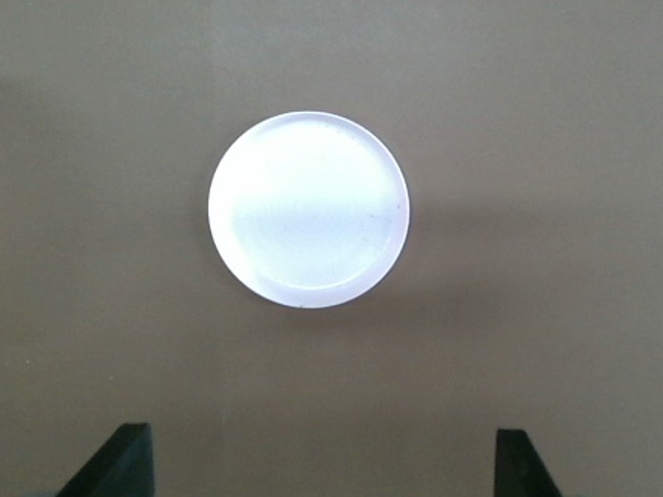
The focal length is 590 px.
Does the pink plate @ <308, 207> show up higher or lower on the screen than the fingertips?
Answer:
higher
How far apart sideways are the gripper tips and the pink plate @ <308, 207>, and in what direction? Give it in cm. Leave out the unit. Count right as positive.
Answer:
-4.2
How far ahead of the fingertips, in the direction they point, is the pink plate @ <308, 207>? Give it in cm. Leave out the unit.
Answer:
40.1
